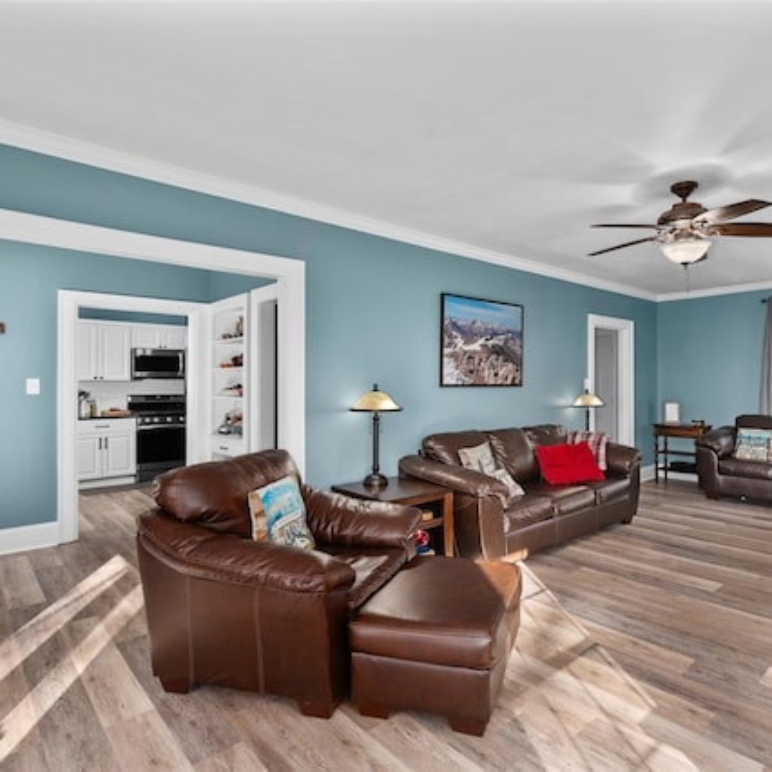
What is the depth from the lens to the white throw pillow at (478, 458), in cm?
445.3
